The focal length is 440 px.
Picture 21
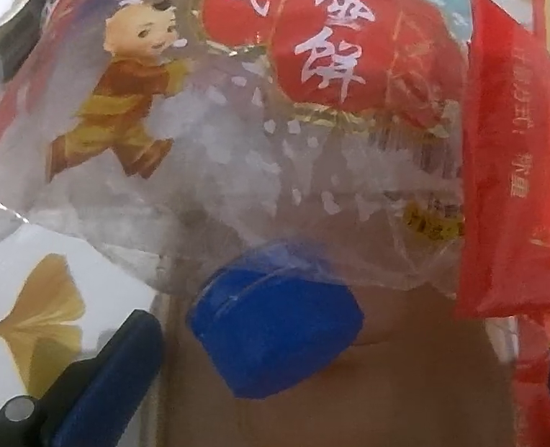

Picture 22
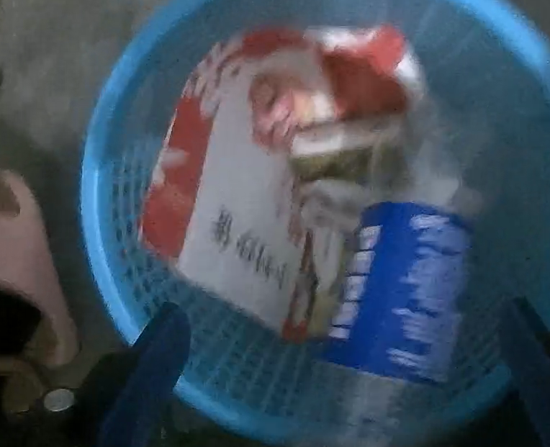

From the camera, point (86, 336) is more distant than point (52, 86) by 6.5 cm.
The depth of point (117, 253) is 18.2 cm.
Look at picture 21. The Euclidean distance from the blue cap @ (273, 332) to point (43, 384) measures 8.5 cm.
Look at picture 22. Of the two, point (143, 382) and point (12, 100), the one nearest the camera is point (143, 382).
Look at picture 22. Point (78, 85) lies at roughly 37.4 cm from the camera.
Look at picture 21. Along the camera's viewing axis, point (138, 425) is 10.3 cm out.
